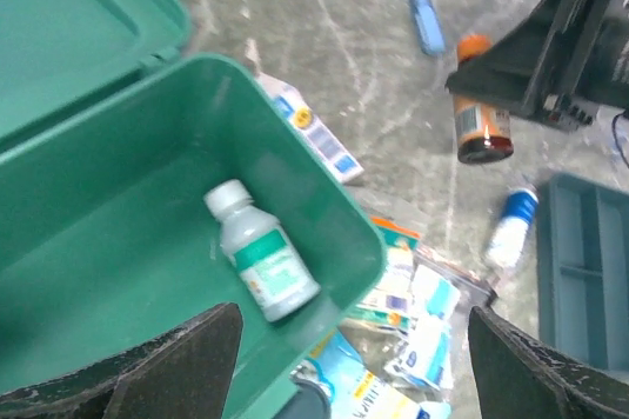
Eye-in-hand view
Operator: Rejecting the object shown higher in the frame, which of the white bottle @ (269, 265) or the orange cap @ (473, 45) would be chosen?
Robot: the white bottle
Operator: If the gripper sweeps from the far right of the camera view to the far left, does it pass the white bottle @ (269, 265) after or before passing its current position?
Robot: after
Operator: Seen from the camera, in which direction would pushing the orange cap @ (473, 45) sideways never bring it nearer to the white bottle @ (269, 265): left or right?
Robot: right
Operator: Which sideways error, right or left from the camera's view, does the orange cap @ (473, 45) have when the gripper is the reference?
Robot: right
